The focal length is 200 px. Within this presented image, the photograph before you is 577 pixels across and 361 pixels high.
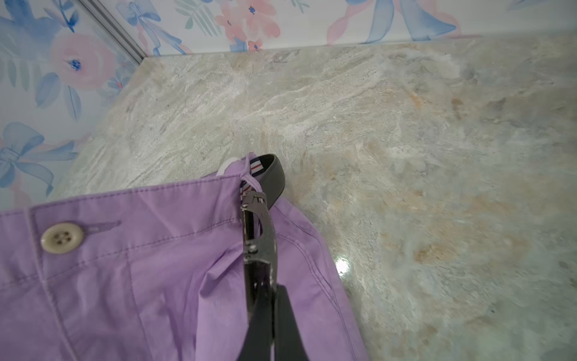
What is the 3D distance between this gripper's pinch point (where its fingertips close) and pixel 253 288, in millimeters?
12

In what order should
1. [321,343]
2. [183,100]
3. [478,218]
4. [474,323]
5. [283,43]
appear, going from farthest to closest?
[183,100] → [283,43] → [478,218] → [474,323] → [321,343]

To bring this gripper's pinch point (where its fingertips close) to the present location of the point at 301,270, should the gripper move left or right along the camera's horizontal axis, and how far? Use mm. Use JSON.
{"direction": "right", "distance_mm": 28}

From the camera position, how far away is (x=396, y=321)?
192mm

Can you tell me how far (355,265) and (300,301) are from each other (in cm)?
16.6

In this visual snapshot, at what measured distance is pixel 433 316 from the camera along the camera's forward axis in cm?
18.6

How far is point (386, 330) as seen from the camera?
192mm

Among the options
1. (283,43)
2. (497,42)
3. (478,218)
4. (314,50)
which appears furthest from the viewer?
(283,43)

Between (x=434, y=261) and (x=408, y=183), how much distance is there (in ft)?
0.262

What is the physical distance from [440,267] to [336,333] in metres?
0.118

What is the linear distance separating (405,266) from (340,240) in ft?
0.219

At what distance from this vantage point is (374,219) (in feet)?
0.765

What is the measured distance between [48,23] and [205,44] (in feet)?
1.170

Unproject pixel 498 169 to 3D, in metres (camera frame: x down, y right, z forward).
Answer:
(-0.011, 0.236, 0.214)

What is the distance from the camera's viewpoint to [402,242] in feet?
0.707

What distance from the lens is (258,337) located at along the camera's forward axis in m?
0.062

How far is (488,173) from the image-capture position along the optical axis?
0.215 metres

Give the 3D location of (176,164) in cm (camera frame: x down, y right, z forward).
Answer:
(-2.8, -18.4, 37.5)

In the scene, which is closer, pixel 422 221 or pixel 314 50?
pixel 422 221

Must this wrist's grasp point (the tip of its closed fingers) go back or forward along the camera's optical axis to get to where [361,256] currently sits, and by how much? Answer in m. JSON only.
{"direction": "forward", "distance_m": 0.127}

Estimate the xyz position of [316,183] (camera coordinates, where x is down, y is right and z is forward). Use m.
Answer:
(0.004, 0.054, 0.273)

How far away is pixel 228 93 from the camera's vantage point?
1.340 feet

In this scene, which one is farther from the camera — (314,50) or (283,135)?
(314,50)

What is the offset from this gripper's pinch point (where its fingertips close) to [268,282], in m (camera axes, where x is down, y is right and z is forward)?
(-0.010, -0.004, -0.009)

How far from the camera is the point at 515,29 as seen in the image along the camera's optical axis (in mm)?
274

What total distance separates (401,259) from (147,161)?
1.477 feet

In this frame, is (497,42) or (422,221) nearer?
(422,221)
